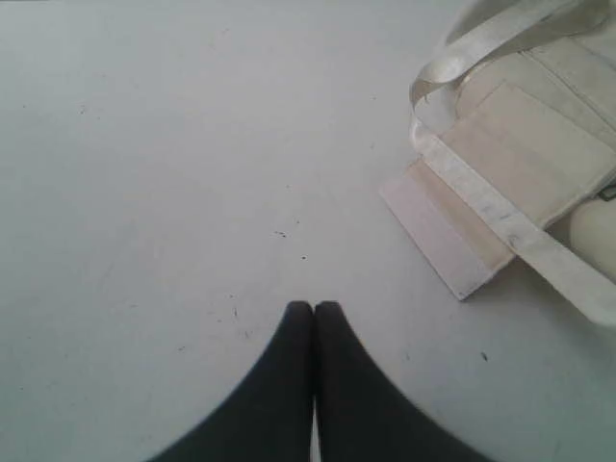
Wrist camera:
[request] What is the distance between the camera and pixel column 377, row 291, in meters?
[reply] 0.269 m
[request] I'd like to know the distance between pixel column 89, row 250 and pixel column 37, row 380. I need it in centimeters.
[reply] 8.8 cm
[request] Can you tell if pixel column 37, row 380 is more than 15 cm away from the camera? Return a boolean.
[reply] true
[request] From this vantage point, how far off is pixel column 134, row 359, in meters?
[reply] 0.242 m
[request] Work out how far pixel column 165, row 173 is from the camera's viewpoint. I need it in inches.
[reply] 14.3 in
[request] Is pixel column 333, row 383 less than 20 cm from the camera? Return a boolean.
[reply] true
